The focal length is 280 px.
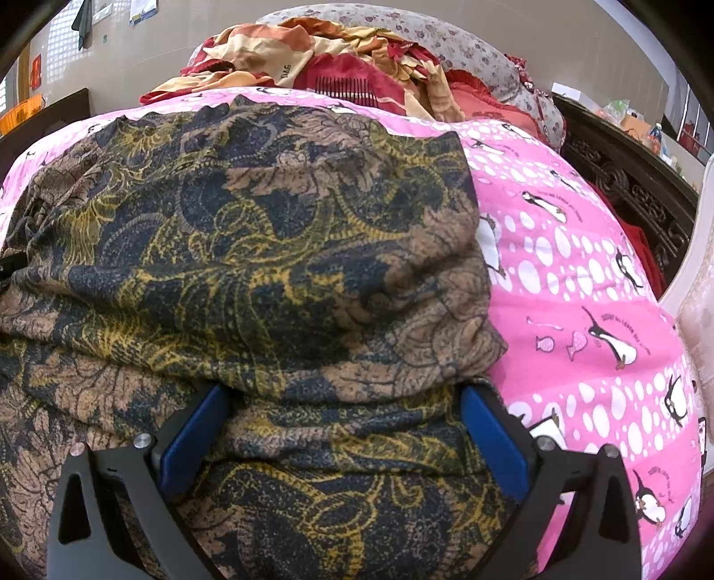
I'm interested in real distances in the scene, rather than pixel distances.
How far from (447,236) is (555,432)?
0.382ft

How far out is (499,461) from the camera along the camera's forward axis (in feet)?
0.223

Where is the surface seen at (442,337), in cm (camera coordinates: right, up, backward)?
(3.8, -1.3, -10.0)

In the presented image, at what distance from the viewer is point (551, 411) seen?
0.105 meters

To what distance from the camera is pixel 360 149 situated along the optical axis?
15.2 cm

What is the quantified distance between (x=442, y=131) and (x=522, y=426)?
0.365 metres

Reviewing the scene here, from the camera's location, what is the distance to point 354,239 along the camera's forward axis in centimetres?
12.3

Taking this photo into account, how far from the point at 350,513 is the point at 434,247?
10.8 centimetres

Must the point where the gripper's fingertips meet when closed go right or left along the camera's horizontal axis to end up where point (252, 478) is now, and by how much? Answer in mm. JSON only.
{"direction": "left", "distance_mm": 35}

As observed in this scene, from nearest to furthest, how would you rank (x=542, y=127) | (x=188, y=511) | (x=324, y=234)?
1. (x=188, y=511)
2. (x=324, y=234)
3. (x=542, y=127)

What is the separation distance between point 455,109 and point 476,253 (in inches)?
26.75

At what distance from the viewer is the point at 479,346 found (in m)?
0.099

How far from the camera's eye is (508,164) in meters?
0.233

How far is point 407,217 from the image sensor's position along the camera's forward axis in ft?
0.427

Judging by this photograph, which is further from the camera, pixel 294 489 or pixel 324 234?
pixel 324 234

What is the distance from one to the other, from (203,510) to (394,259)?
12.0 cm

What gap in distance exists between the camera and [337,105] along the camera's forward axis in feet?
0.886

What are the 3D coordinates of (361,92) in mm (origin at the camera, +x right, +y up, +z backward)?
(38, 488, -486)

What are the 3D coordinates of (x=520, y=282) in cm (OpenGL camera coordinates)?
(11.9, 1.5, -15.6)

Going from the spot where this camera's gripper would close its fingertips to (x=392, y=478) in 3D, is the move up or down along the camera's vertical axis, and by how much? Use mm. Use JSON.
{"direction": "down", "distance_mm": 24}

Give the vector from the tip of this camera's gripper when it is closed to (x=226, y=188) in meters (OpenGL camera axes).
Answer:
(-0.066, 0.101, -0.001)

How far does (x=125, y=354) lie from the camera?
84 millimetres

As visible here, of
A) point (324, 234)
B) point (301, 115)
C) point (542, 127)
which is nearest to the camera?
point (324, 234)

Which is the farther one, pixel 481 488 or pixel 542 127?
pixel 542 127

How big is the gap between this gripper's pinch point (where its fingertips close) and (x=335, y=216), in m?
0.080

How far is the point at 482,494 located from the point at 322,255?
0.382 feet

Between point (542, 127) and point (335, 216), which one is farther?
point (542, 127)
